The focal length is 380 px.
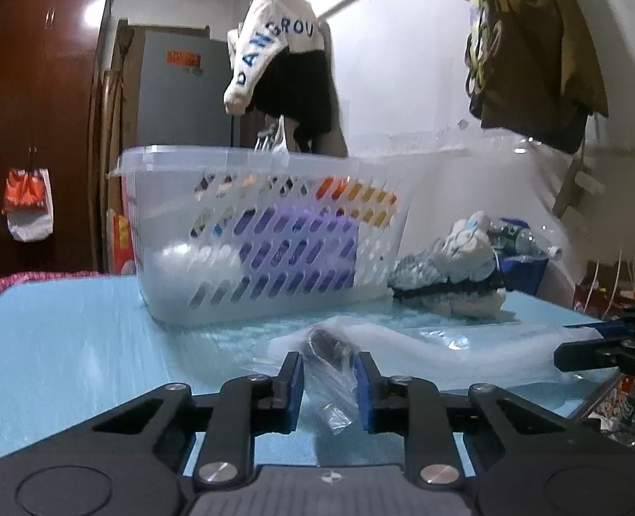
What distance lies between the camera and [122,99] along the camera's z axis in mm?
2339

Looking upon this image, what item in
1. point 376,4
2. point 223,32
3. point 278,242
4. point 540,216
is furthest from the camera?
point 223,32

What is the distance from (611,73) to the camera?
21.49 inches

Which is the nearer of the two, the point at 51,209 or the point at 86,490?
the point at 86,490

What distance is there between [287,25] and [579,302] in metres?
1.44

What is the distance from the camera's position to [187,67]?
2.39 meters

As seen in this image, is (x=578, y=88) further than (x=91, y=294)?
Yes

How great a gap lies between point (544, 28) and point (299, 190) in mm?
630

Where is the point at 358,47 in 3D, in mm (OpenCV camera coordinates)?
(154, -831, 1304)

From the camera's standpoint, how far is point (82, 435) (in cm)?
6.2

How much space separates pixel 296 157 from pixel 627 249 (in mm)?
721

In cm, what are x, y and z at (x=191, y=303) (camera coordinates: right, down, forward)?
(-9.2, 3.2, 26.1)

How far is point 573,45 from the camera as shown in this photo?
0.49m

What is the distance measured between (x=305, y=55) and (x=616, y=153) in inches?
49.17

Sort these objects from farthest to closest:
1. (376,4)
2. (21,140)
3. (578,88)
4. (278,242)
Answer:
(21,140) → (376,4) → (578,88) → (278,242)

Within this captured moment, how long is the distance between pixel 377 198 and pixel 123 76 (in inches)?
112.07

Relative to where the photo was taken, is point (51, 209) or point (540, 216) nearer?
point (540, 216)

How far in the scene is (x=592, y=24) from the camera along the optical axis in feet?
1.81

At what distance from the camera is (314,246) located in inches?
12.07

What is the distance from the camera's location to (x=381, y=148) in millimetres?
1251

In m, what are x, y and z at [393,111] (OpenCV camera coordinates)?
(0.255, -0.496, 1.183)

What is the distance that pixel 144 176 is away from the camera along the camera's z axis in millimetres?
226

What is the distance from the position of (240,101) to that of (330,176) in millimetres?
1150
